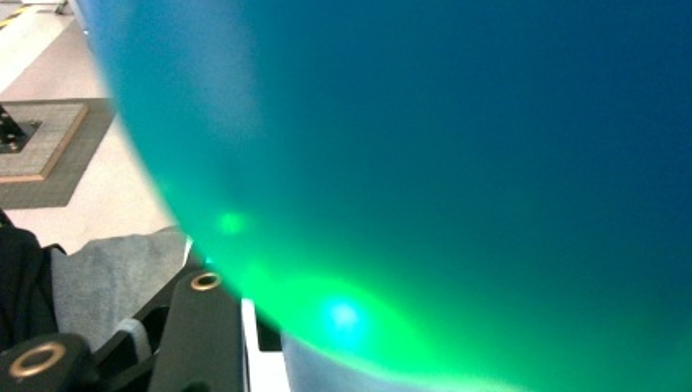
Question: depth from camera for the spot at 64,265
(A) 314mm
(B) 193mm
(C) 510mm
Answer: (A) 314mm

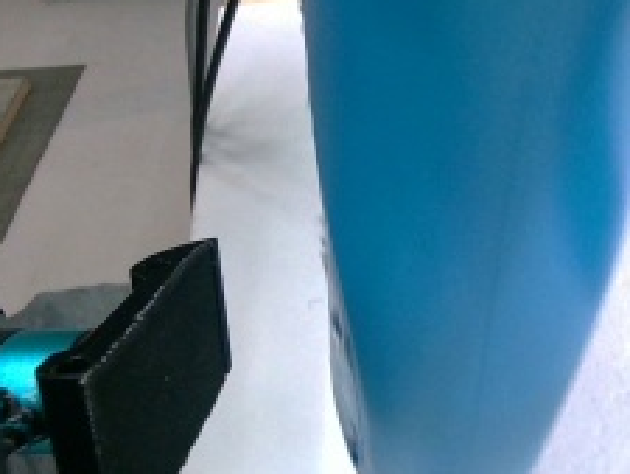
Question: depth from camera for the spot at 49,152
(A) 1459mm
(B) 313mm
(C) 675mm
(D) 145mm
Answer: (A) 1459mm

